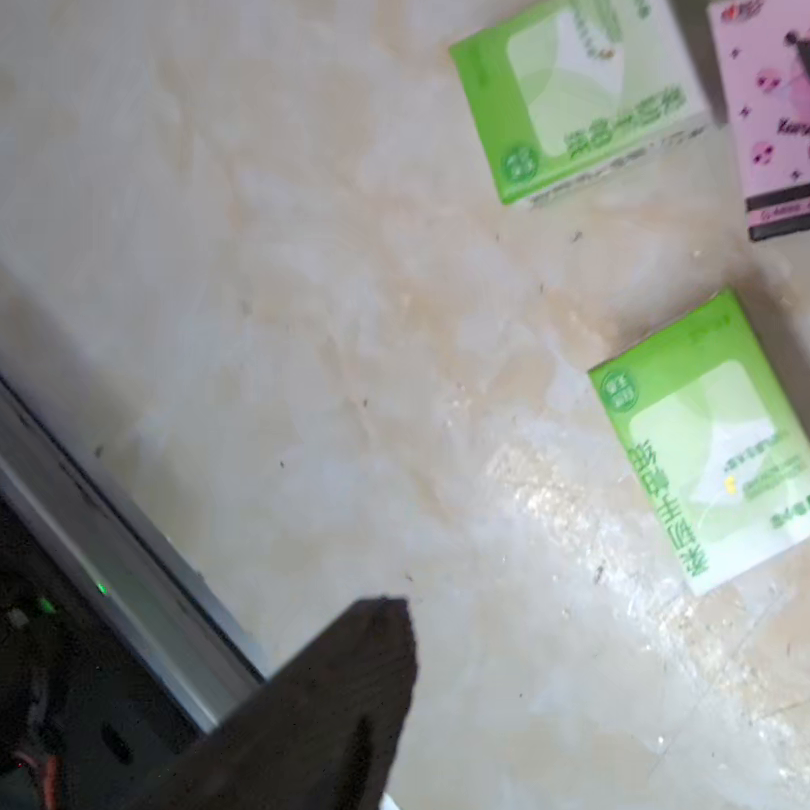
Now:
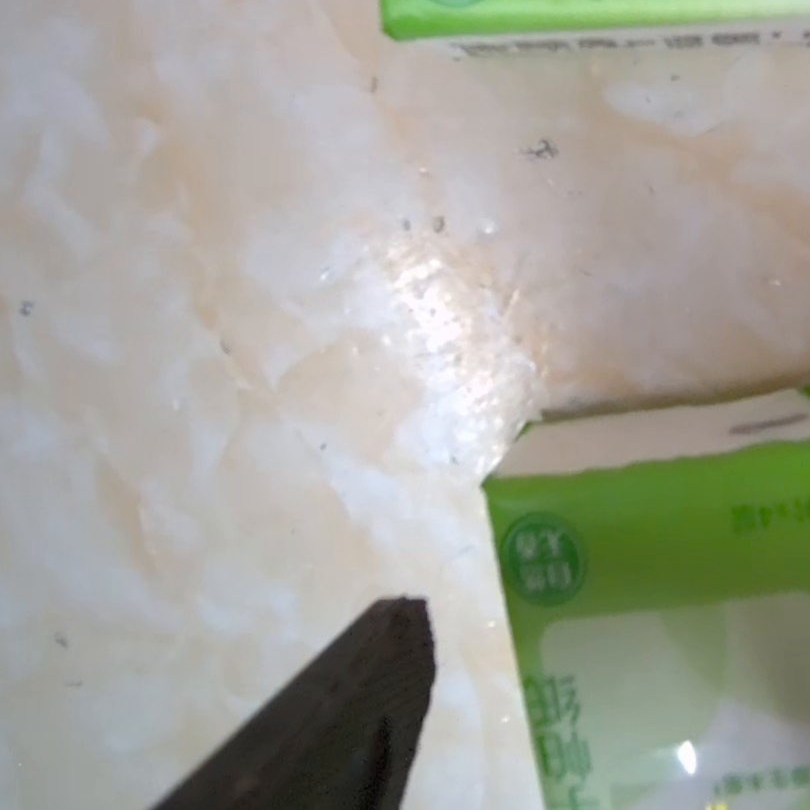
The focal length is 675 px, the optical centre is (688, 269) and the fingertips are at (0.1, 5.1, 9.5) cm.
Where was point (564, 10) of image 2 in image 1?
[565, 167]
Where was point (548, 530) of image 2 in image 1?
[618, 375]
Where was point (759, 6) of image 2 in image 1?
[635, 136]
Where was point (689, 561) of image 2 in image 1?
[678, 366]
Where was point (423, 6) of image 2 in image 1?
[514, 188]
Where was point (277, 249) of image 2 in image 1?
[472, 329]
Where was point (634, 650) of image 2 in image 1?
[668, 415]
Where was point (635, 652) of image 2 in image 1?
[669, 416]
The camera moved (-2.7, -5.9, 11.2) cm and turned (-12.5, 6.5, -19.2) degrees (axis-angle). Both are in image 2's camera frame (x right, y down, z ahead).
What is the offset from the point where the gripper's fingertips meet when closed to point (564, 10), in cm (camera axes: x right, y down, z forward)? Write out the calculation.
In image 1: (565, 167)
Lens distortion: small
Without the rotation = (565, 167) rotated by (12.5, -6.5, 19.2) degrees = (545, -46)
Shift in y = -46 - 10 = -56 px
Pixels from centre = -46 - 269 = -315 px
Depth = (focal length * move down - pixels from centre * move ahead) / shift = (675 * (-5.9) - (-315) * 11.2) / (-56) = (-3982.5 - (-3528)) / (-56) = -454.5 / (-56) = 8.1 cm
Right of the camera: about -1.5 cm
Down from the camera: about -2.9 cm
Offset = (right, down, depth) - fingertips = (-1.5, -2.9, 8.1) - (0.1, 5.1, 9.5) = (-1.6, -8.0, -1.4) cm
Between the fingers? no
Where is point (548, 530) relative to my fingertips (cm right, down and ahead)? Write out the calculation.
In image 1: (618, 375)
Lens distortion: small
Without the rotation = (618, 375) rotated by (12.5, -6.5, 19.2) degrees = (534, 188)
Shift in y = 188 - 530 = -342 px
Pixels from centre = 188 - 269 = -81 px
Depth = (focal length * move down - pixels from centre * move ahead) / shift = (675 * (-5.9) - (-81) * 11.2) / (-342) = (-3982.5 - (-907.2)) / (-342) = -3075.3 / (-342) = 9.0 cm
Right of the camera: about -1.9 cm
Down from the camera: about 3.2 cm
Offset = (right, down, depth) - fingertips = (-1.9, 3.2, 9.0) - (0.1, 5.1, 9.5) = (-2.0, -1.9, -0.5) cm
Between the fingers? no
